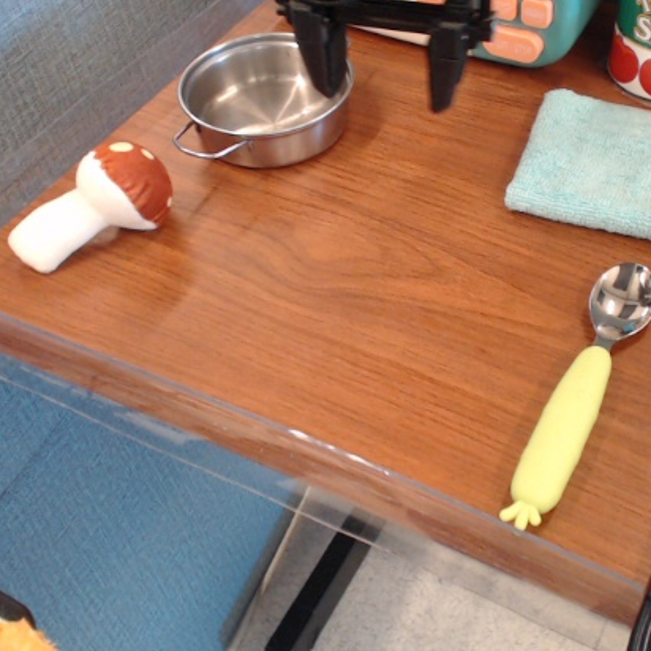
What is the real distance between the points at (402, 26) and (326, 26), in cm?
3.5
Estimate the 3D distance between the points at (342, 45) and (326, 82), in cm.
2.3
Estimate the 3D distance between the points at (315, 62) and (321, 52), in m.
0.007
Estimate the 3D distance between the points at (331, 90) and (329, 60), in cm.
1.6
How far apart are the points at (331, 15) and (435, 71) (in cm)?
5.4
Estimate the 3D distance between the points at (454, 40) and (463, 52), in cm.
0.8
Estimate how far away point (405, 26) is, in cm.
43.1
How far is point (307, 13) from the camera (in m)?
0.427
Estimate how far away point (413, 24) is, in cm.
43.0
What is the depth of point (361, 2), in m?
0.433
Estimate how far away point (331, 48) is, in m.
0.450
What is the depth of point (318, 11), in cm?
42.8
